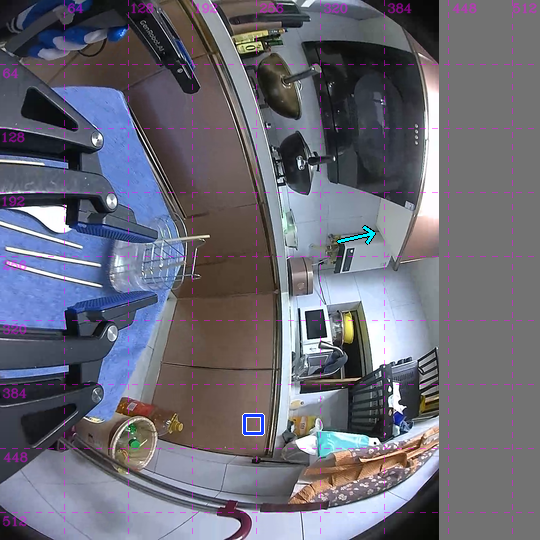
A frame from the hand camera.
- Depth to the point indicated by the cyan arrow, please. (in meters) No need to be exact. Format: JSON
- {"value_m": 1.26}
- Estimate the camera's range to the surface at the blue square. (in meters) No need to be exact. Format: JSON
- {"value_m": 0.73}
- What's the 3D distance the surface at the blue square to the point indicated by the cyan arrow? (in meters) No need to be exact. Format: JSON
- {"value_m": 1.61}
